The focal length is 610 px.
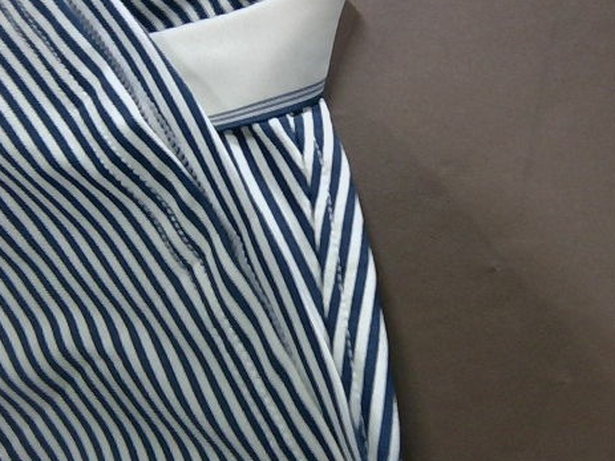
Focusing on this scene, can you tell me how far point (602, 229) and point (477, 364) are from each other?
58 mm

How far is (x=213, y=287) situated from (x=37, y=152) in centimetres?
7.5

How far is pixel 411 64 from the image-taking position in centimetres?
20.5

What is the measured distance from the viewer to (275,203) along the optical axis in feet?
0.659

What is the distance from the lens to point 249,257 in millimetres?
201

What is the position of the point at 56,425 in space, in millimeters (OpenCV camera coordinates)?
(-88, 68, 220)

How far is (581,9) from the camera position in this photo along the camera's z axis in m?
0.196

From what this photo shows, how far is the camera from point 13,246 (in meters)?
0.222

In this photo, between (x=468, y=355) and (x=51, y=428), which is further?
(x=51, y=428)

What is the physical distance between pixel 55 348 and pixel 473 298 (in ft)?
0.469

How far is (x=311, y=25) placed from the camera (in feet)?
0.647

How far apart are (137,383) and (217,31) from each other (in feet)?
0.398

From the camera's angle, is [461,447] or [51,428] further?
[51,428]

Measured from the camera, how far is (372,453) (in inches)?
7.36

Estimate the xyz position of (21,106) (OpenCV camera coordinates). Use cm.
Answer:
(-10.1, -4.4, 21.9)

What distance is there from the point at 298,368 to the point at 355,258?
0.040 meters

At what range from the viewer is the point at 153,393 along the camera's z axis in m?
0.207

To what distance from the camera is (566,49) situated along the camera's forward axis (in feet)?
0.643

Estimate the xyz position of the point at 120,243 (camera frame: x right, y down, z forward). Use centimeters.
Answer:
(-6.4, 0.4, 21.3)

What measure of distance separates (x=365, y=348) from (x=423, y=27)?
10.9 centimetres
